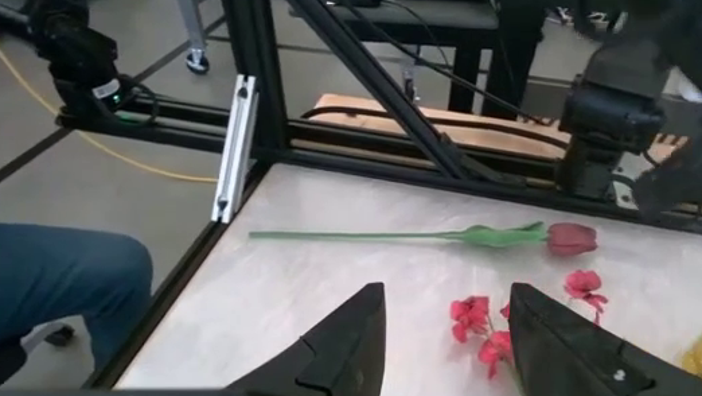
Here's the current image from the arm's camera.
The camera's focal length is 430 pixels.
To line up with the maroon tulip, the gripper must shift right.
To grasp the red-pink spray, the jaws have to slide right.
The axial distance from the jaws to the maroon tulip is 29.4 centimeters.
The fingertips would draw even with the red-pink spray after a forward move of 20.3 centimeters.
